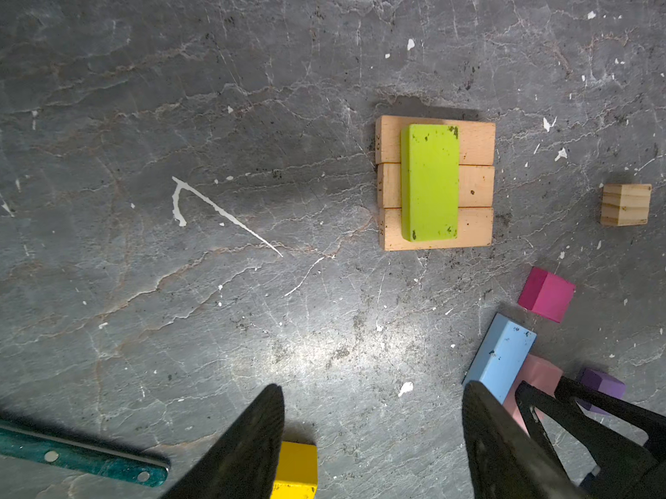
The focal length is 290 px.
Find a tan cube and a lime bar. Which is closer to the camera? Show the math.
Tan cube: at (624, 207), depth ≈ 21.5 cm
Lime bar: at (429, 143), depth ≈ 15.7 cm
Compare the depths: 15.7 < 21.5
Closer to the camera: lime bar
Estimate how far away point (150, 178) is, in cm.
15.3
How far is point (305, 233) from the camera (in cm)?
17.6
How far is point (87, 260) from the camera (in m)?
0.152
